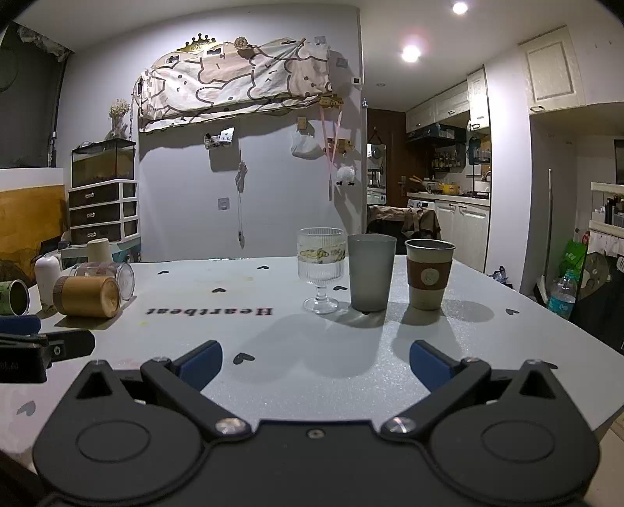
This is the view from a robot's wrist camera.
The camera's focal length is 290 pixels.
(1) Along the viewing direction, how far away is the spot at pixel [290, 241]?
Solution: 1.370m
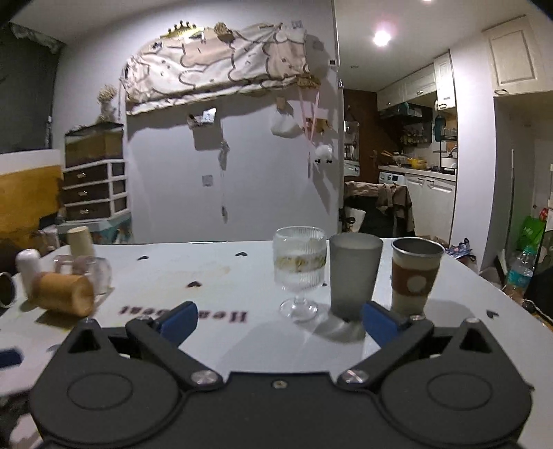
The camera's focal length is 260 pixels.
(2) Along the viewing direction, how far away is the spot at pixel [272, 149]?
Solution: 1.186m
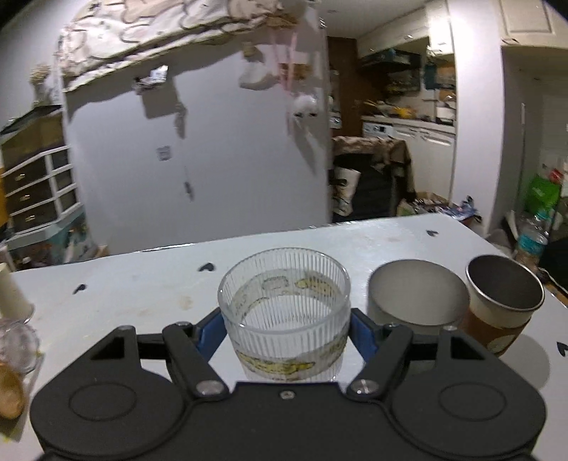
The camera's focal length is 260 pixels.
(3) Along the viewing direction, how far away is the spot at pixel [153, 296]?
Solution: 0.347m
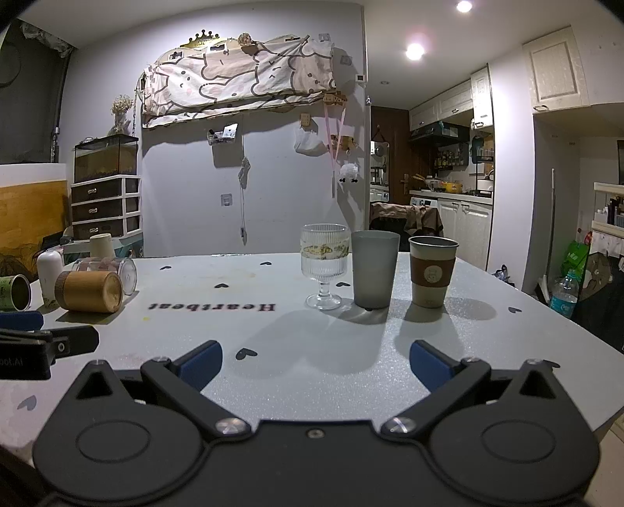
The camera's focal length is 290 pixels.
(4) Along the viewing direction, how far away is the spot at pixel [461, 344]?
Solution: 0.327m
